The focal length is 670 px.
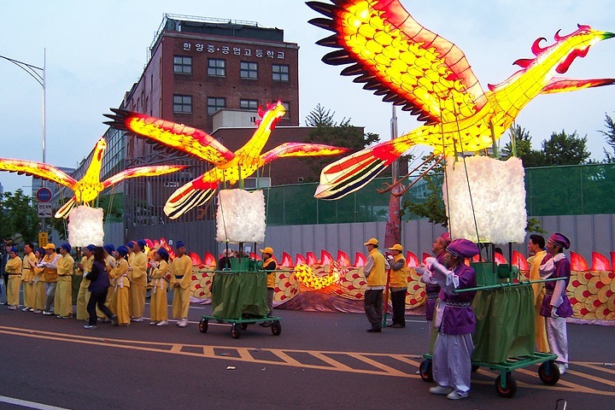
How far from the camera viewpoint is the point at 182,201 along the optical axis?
45.8 feet

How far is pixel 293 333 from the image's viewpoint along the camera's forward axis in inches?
484

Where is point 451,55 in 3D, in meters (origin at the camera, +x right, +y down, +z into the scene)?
(1.74, -1.80, 8.12)

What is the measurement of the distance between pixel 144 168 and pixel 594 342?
1017 cm

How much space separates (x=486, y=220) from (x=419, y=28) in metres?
2.40

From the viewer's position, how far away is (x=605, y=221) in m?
18.3

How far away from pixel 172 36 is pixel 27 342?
111 feet

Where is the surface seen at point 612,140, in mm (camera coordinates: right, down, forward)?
(14121, -2983, 30938)

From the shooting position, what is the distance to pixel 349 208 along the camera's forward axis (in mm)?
22933

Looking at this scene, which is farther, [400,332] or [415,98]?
[400,332]

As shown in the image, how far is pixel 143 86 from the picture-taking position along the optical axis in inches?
1993

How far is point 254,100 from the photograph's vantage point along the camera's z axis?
4539cm

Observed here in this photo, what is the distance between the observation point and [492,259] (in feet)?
24.3

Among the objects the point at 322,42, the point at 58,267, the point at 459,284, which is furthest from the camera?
the point at 58,267

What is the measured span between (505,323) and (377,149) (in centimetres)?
339

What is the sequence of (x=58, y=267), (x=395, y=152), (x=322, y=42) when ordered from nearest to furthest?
(x=322, y=42) < (x=395, y=152) < (x=58, y=267)

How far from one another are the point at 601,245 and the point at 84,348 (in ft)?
45.7

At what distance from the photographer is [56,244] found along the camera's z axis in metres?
48.5

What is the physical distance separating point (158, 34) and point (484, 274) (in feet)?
141

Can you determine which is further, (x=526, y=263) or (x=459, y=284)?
(x=526, y=263)

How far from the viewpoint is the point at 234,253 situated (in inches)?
521

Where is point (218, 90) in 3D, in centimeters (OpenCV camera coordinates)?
(-586, -749, 4434)

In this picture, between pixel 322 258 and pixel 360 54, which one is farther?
pixel 322 258
